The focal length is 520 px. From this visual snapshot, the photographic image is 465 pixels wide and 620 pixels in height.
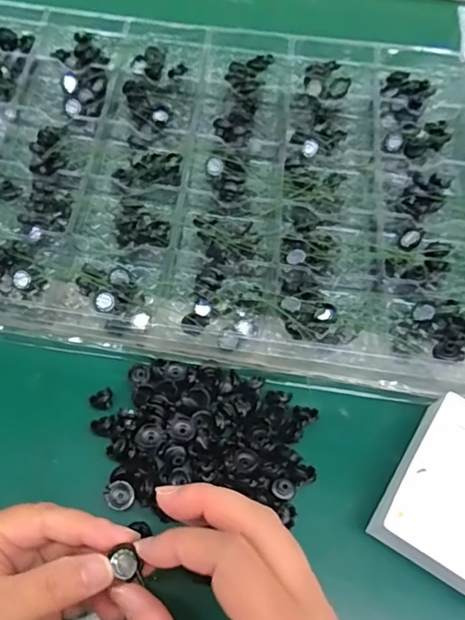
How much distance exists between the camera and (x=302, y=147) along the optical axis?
448mm

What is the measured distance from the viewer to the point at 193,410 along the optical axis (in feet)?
1.062

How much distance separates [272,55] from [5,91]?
227mm

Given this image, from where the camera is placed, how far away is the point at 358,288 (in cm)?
38.1

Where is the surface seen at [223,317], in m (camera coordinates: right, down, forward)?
(-0.007, 0.007, 0.360)

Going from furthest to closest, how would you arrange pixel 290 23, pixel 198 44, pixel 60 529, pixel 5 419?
1. pixel 290 23
2. pixel 198 44
3. pixel 5 419
4. pixel 60 529

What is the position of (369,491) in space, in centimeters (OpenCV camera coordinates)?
(8.4, 11.4, 32.6)

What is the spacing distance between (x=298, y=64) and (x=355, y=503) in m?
0.364

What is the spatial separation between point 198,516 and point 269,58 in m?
0.413

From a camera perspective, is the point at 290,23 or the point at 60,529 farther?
the point at 290,23

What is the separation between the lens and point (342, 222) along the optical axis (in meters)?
0.420

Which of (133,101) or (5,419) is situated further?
(133,101)

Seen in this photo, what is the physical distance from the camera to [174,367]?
34.2 centimetres

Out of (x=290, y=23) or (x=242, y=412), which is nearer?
(x=242, y=412)

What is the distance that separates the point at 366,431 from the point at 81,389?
0.186m

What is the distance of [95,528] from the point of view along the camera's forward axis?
0.207 meters

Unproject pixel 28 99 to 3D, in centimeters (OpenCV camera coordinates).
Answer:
(-17.0, -17.1, 44.4)

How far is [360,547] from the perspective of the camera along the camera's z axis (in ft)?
0.993

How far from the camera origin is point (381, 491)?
32.6 centimetres

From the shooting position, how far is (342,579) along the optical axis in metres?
0.293

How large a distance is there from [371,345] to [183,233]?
0.152 metres

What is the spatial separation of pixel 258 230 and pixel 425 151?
160mm

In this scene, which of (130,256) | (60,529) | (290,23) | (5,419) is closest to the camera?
(60,529)
